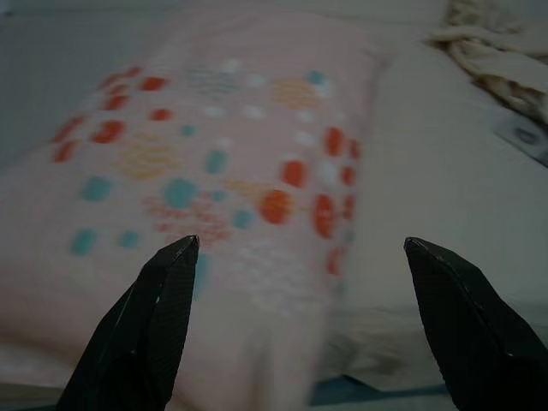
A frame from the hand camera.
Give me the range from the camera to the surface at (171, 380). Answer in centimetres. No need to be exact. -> I'd estimate 8 centimetres.
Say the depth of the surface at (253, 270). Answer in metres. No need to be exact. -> Depth: 0.30 metres.
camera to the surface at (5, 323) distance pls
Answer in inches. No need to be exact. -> 12 inches or so.
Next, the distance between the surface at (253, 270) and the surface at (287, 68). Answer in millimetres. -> That's roughly 279 millimetres.
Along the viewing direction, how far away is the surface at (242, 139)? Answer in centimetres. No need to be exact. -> Around 37 centimetres.
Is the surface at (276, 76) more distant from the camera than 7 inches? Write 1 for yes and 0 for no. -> 1
